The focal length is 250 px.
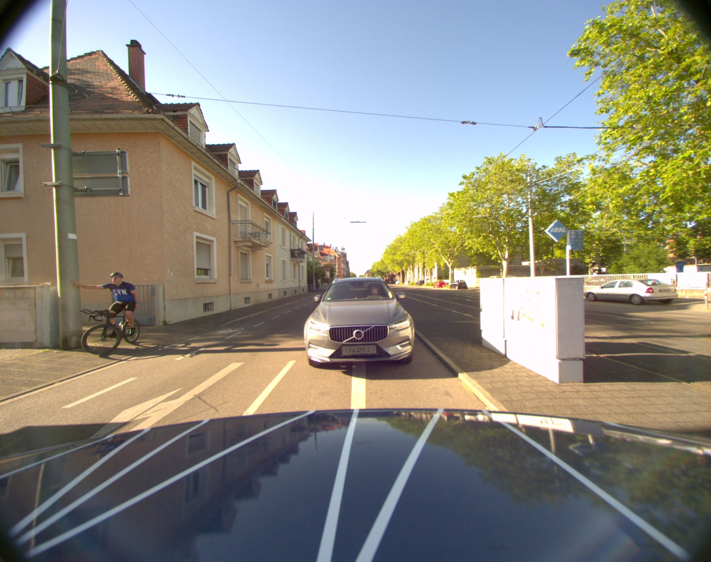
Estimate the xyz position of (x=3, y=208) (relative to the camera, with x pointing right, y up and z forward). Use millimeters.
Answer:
(-13038, 2767, 9210)

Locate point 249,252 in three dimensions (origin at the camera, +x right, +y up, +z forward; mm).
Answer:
(-7163, 2101, 16643)

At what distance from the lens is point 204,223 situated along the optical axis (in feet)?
38.8

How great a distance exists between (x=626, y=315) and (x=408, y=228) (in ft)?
176

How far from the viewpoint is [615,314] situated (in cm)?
1007

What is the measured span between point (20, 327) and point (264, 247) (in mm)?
11516

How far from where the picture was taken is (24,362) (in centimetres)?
535

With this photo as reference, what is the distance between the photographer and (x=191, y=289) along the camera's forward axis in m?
10.8

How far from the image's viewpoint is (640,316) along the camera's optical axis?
9.36 meters

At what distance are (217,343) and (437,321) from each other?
286 inches

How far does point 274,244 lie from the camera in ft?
71.1

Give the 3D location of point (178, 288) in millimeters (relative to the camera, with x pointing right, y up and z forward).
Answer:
(-7190, -191, 10040)

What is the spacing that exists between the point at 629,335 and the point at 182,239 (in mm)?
15071

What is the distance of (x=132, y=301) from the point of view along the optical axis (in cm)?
656

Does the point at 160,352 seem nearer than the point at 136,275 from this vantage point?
Yes

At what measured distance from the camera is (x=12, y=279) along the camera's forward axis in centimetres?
965

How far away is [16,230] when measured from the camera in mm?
9226

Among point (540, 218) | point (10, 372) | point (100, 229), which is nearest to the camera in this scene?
point (10, 372)

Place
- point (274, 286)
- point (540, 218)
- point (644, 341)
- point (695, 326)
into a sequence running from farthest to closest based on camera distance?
point (540, 218) → point (274, 286) → point (695, 326) → point (644, 341)

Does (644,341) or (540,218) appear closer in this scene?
(644,341)

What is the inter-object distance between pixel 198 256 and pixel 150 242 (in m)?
2.48

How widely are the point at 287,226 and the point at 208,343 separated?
758 inches

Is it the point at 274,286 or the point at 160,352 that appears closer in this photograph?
the point at 160,352
